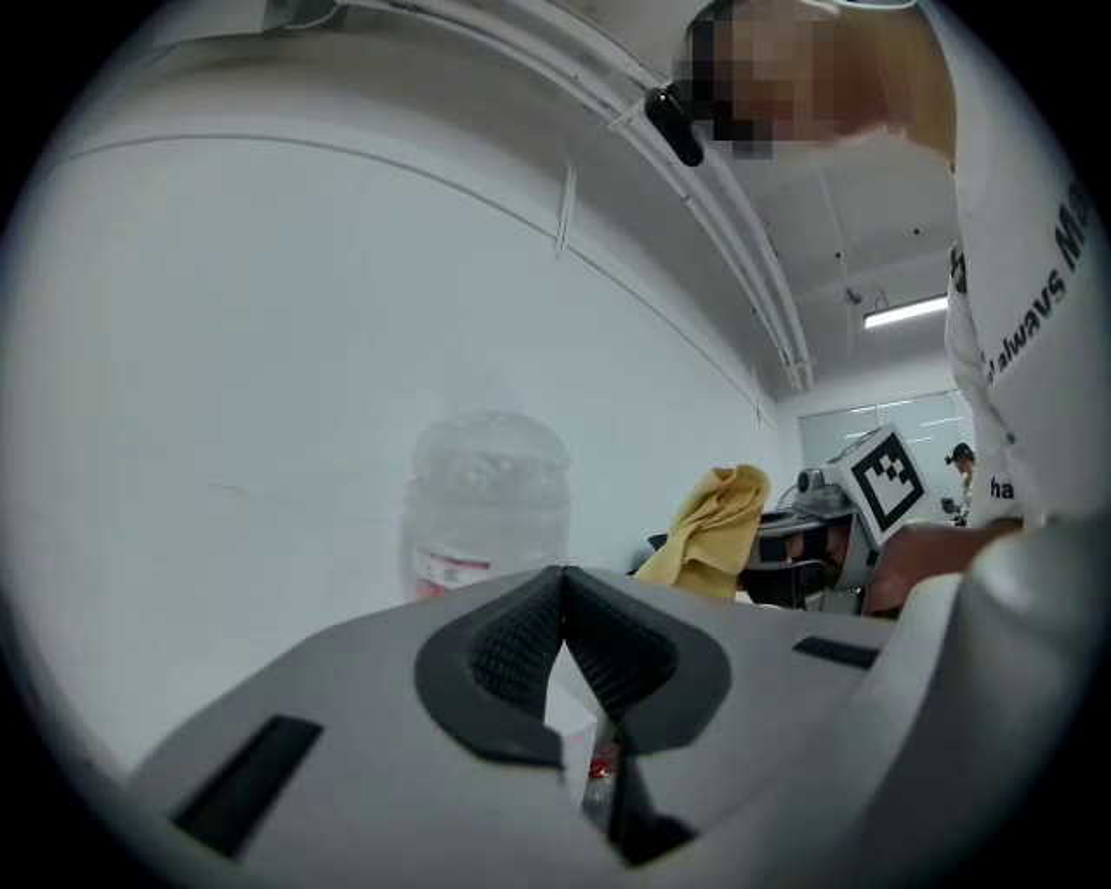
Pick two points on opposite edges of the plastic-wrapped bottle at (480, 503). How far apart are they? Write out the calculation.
Real size ≈ 22.5 cm
Edges: (406, 508), (568, 498)
Size in the image = √((568 - 406)² + (508 - 498)²) = 162 px
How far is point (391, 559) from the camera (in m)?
0.41
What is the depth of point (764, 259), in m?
1.16
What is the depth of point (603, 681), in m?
0.08
